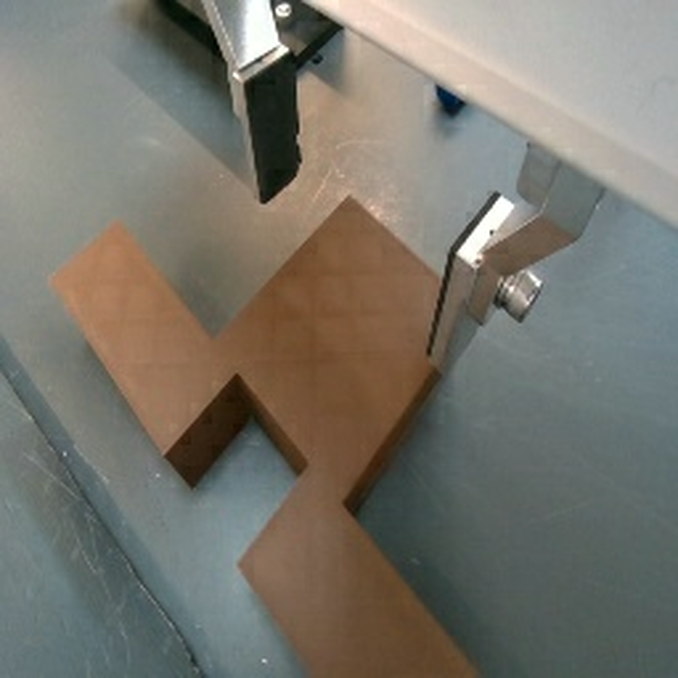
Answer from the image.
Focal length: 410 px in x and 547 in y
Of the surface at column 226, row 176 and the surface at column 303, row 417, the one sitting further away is the surface at column 226, row 176.
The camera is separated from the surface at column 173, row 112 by 0.230 metres.
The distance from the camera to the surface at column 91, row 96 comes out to 0.235 metres.
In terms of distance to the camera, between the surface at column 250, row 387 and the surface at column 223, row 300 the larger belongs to the surface at column 223, row 300.
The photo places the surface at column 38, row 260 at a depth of 0.193 metres.
